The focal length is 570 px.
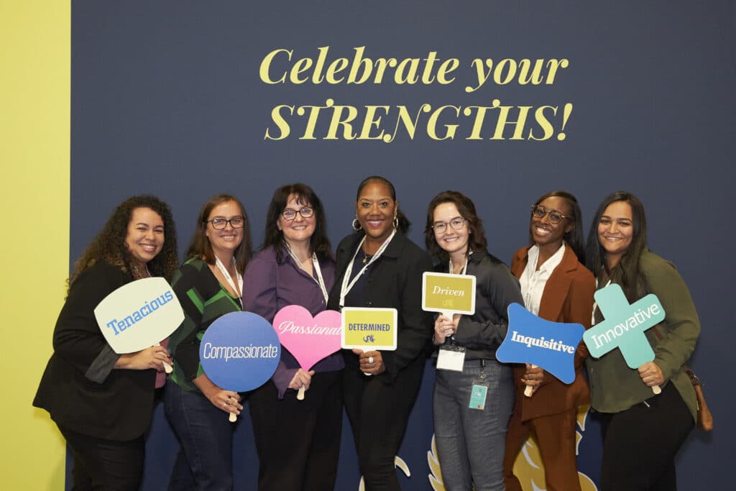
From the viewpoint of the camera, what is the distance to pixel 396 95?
3.28 m

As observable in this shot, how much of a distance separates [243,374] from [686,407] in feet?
6.03

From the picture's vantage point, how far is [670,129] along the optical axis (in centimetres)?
321

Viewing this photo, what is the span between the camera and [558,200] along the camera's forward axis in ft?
8.54

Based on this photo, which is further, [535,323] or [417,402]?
[417,402]

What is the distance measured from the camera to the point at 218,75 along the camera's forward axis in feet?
10.9

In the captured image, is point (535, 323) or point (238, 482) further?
point (238, 482)

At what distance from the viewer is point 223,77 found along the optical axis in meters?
3.32

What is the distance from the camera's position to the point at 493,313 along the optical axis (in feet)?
8.13

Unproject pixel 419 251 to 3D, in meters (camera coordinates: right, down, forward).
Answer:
(0.23, 0.03, 2.58)

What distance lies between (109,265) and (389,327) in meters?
1.21

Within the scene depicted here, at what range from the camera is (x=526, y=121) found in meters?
3.24

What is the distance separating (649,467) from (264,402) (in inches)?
63.4

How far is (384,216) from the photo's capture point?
2.56m

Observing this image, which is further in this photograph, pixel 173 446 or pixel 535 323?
pixel 173 446

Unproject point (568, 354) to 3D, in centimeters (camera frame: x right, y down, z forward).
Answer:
(83, 45, 239)

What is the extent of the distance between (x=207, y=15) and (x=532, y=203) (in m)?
2.16

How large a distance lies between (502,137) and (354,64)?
3.09 feet

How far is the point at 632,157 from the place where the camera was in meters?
3.21

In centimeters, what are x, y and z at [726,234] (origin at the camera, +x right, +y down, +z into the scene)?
(200, -6, 320)

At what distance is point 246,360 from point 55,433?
68.9 inches
